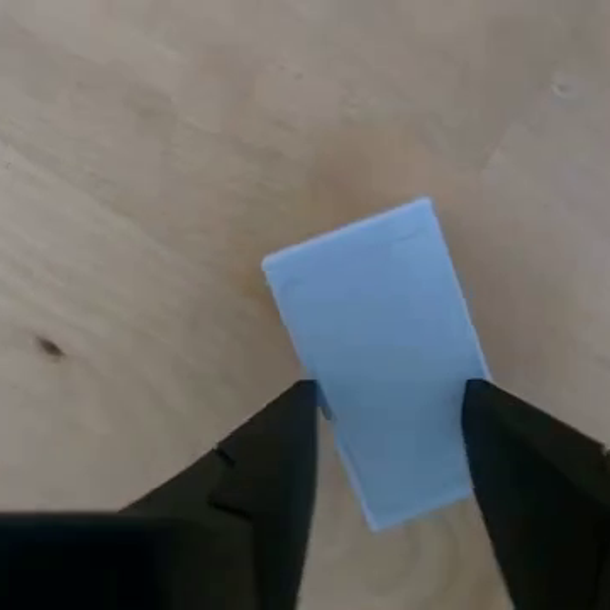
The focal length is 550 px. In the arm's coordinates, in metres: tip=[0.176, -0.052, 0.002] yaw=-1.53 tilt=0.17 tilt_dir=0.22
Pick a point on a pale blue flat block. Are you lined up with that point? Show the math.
Pale blue flat block: at (382, 354)
Going straight down, the gripper lands at: (389, 402)
Error right in the picture: about -0.003 m
Error up in the picture: about 0.011 m
Picture right, in the arm's axes = (cos(yaw), sin(yaw)) = (cos(-1.53), sin(-1.53)) = (0.041, -0.999)
Picture up, in the arm's axes = (-sin(yaw), cos(yaw)) = (0.999, 0.041)
Move = error right * picture right + error up * picture up = -0.003 * (0.041, -0.999) + 0.011 * (0.999, 0.041) = (0.011, 0.003) m
Target = tip + move = (0.176, -0.052) + (0.011, 0.003) = (0.187, -0.049) m
Length of the move = sqrt(0.011^2 + 0.003^2) = 0.011 m
Lined up (within 0.02 m)? 0.011 < 0.02, so yes
